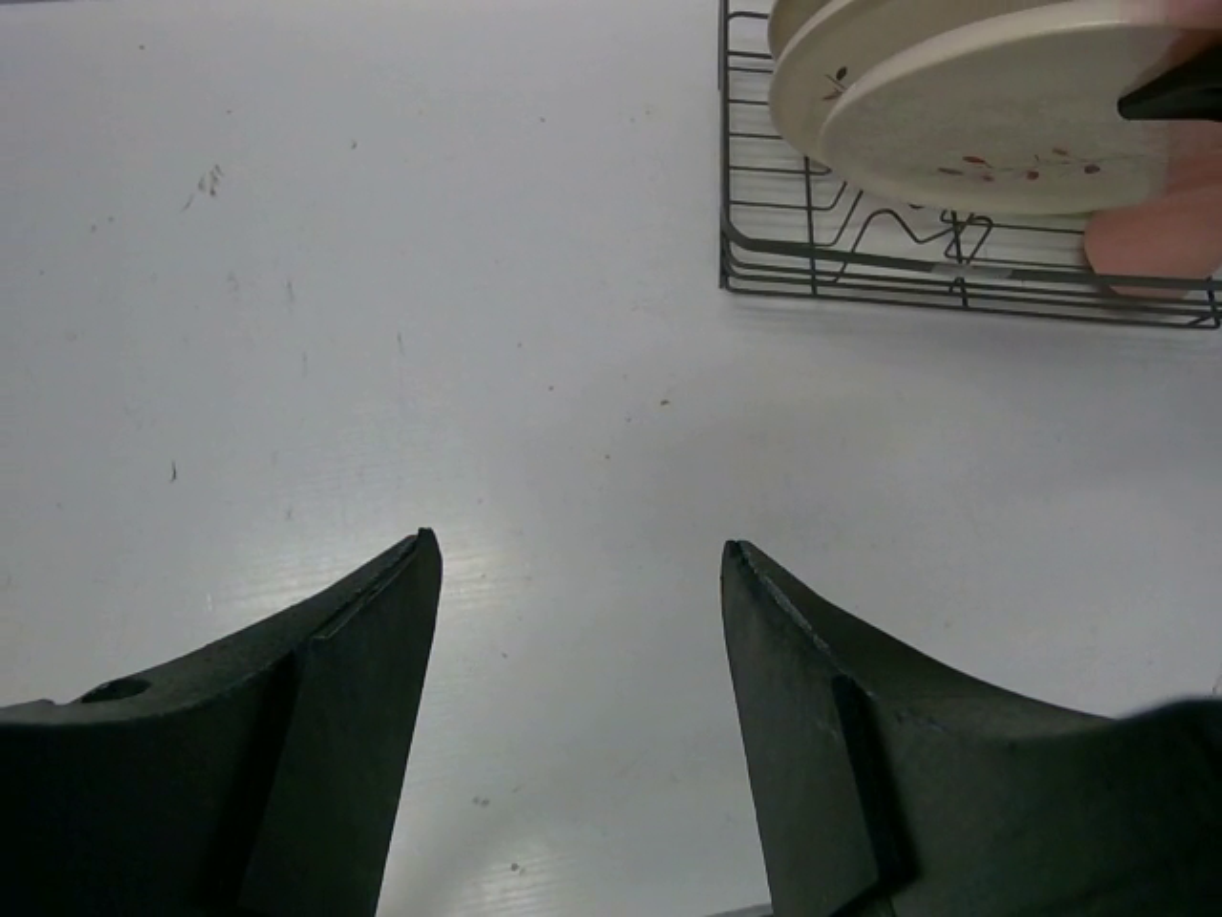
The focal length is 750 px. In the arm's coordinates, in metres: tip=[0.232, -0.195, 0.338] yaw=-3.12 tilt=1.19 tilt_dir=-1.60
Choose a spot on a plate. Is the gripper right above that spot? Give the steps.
Plate: pixel (995, 119)
Where the gripper would land: (540, 649)
Offset right in the picture: about 0.205 m
Offset up in the picture: about 0.240 m
Picture right, in the arm's axes = (cos(yaw), sin(yaw)) = (cos(-3.12), sin(-3.12)) = (-1.000, -0.022)
Picture up, in the arm's axes = (-sin(yaw), cos(yaw)) = (0.022, -1.000)
Move = offset right * picture right + offset up * picture up = 0.205 * (-1.000, -0.022) + 0.240 * (0.022, -1.000) = (-0.200, -0.245) m
Target = tip + move = (0.232, -0.195) + (-0.200, -0.245) = (0.032, -0.440) m
Distance to move = sqrt((-0.200)^2 + (-0.245)^2) = 0.316 m
Lined up (within 0.02 m)? 0.316 >= 0.02, so no
